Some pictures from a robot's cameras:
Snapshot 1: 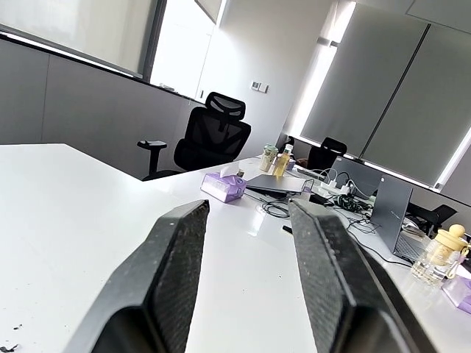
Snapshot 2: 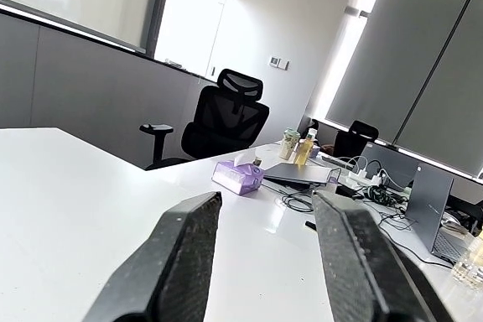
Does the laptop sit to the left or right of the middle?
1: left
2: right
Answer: 2
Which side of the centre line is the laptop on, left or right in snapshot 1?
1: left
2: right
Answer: 2
